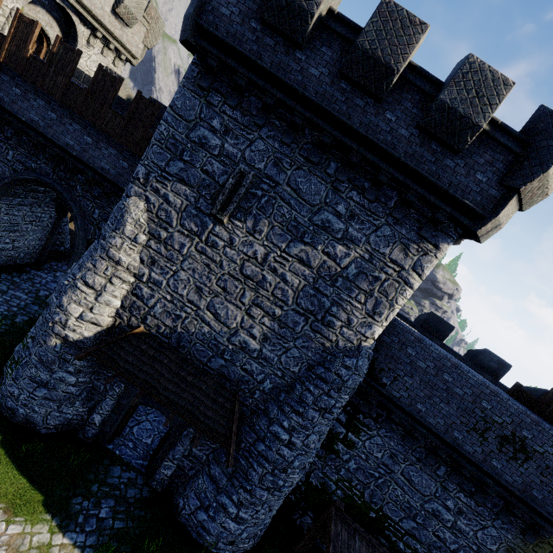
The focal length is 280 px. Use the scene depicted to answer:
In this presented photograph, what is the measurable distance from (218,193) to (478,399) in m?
11.5

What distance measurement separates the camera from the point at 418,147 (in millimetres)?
7602

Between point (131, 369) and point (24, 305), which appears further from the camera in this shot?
point (24, 305)

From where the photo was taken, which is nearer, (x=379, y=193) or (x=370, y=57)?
(x=370, y=57)

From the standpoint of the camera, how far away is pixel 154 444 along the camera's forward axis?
39.9 ft

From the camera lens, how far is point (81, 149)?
1206 centimetres

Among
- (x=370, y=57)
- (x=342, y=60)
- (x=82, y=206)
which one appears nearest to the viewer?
(x=370, y=57)

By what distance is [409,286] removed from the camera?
8.69m

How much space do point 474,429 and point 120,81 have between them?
745 inches

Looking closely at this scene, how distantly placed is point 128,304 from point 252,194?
590cm

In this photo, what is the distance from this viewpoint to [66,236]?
2066 centimetres

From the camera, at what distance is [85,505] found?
9062 mm

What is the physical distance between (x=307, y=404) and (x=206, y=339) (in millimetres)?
4136

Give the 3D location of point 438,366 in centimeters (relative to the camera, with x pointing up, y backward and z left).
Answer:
(-329, -1007, -590)

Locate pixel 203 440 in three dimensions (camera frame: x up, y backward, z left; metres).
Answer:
(-6.17, -10.42, 2.75)

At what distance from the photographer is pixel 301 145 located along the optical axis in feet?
27.5

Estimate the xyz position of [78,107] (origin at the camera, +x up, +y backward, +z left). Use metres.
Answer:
(7.01, -11.48, 8.23)

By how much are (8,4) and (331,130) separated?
50.5 ft

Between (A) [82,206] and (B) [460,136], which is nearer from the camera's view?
(B) [460,136]

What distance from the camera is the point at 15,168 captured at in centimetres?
1307

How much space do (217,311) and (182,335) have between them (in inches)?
63.1

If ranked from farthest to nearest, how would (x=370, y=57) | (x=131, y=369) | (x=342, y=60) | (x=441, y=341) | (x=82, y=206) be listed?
(x=441, y=341), (x=82, y=206), (x=131, y=369), (x=342, y=60), (x=370, y=57)

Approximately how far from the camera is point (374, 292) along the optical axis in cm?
884
